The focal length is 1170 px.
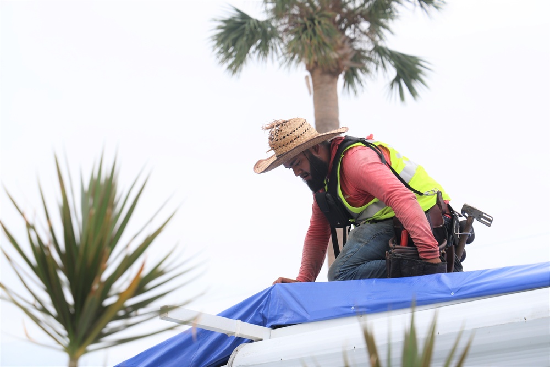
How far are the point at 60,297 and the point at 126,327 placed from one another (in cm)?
23

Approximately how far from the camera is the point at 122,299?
10.9 feet

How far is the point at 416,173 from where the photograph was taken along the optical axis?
23.2ft

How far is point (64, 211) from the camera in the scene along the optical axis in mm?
3531

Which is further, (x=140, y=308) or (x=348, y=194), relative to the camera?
(x=348, y=194)

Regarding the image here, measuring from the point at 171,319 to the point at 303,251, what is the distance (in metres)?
3.14

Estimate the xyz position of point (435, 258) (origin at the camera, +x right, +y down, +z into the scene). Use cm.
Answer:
(87, 40, 635)

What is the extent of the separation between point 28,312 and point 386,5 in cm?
1419

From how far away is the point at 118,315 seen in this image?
11.5 feet

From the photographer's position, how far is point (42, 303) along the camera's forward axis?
3.46 meters

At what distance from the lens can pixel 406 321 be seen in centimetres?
500

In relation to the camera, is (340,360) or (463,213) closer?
(340,360)

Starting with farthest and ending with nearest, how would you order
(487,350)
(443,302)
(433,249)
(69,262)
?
(433,249) → (443,302) → (487,350) → (69,262)

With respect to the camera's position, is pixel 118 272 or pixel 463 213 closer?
pixel 118 272

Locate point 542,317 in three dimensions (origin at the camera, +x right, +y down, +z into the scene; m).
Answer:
(0.97, 0.49, 4.27)

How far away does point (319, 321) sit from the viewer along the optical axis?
5.98 m

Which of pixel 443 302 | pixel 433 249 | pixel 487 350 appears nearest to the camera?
pixel 487 350

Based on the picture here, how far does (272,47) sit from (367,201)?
34.3 ft

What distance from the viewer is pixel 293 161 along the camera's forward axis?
7.51 metres

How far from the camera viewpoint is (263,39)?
17.1m

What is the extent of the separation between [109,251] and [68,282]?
0.52 ft

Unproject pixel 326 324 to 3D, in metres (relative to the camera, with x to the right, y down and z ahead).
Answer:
(0.26, 0.71, 5.90)

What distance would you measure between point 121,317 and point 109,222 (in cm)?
29
